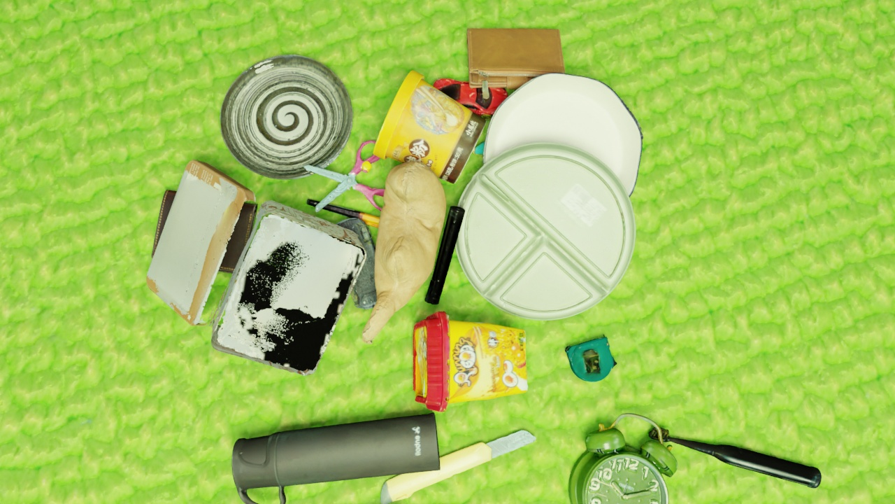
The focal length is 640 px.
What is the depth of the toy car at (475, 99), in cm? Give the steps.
Edge pixels: (434, 82), (500, 104)
Real span ≈ 9.5 cm
Span in the image = sqrt((500 - 434)^2 + (104 - 82)^2) = 70 px
Distance from the camera = focal length * real span / span in the image = 640 * 9.5 / 70 = 86.9 cm
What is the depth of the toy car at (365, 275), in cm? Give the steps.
Edge pixels: (351, 217), (371, 308)
Real span ≈ 12.1 cm
Span in the image = sqrt((371 - 351)^2 + (308 - 217)^2) = 93 px
Distance from the camera = focal length * real span / span in the image = 640 * 12.1 / 93 = 83.3 cm
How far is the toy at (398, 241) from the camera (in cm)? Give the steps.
Edge pixels: (402, 163), (371, 342)
Real span ≈ 22.1 cm
Span in the image = sqrt((402 - 371)^2 + (342 - 163)^2) = 182 px
Distance from the camera = focal length * real span / span in the image = 640 * 22.1 / 182 = 77.7 cm
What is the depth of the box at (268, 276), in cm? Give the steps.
Edge pixels: (161, 217), (346, 303)
Real span ≈ 24.5 cm
Span in the image = sqrt((346 - 161)^2 + (303 - 217)^2) = 204 px
Distance from the camera = focal length * real span / span in the image = 640 * 24.5 / 204 = 76.9 cm
